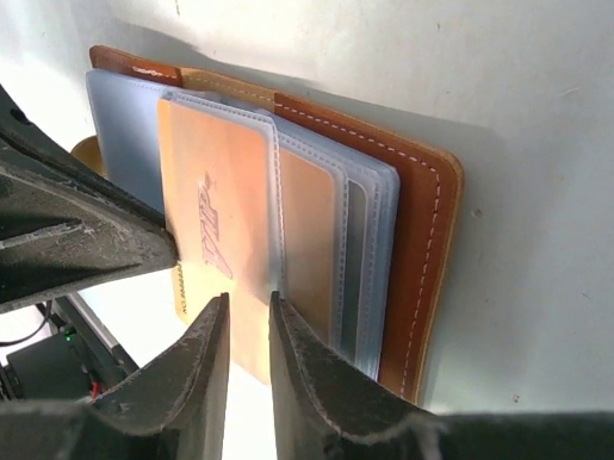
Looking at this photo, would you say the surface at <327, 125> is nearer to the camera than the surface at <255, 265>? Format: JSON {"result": true}
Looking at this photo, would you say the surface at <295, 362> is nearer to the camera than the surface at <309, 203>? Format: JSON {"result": true}
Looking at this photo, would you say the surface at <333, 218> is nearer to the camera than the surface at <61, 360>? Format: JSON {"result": true}
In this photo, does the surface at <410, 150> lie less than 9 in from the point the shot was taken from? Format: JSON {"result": true}
